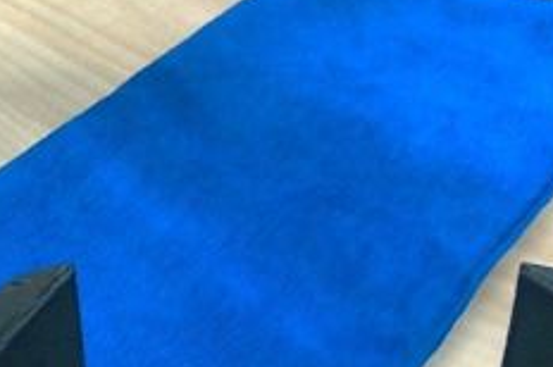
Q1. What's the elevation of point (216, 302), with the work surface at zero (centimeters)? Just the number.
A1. 0.0

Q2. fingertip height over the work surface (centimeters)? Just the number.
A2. 4.6

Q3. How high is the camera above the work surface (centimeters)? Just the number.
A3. 14.5

